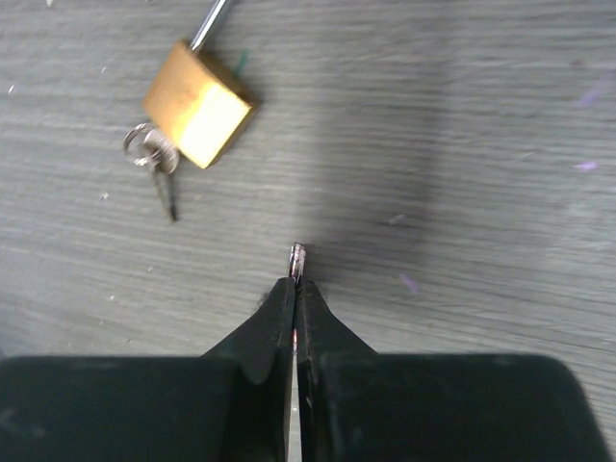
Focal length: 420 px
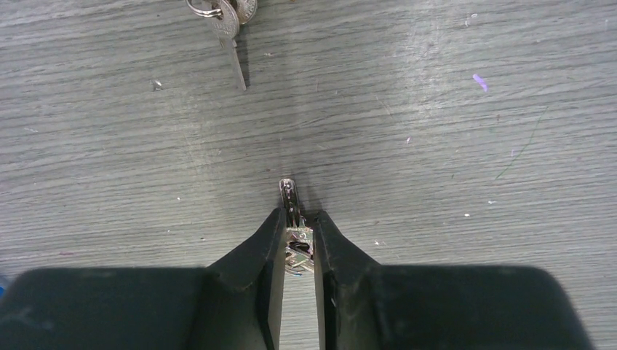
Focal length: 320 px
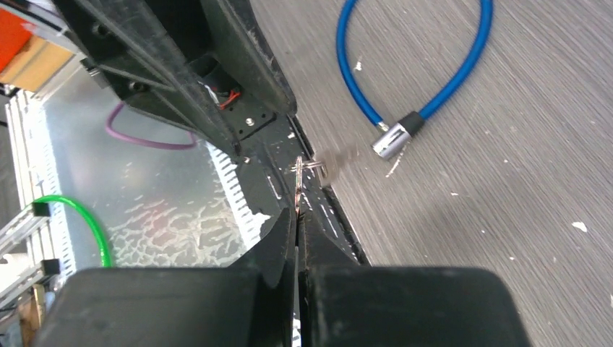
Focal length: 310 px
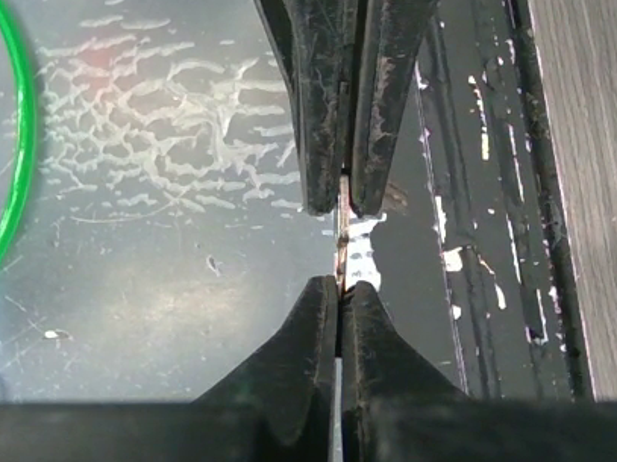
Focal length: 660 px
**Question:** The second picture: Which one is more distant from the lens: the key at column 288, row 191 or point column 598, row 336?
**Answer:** point column 598, row 336

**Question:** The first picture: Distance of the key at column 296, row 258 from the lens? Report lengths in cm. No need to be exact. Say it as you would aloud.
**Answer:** fifteen centimetres

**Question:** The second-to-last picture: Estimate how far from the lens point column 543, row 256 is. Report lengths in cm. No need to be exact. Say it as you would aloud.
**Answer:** twenty-nine centimetres

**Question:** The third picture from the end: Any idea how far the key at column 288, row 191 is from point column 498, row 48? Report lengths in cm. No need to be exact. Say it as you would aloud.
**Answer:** ten centimetres

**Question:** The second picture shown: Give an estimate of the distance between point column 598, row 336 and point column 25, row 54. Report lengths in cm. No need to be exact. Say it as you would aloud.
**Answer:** thirty-three centimetres

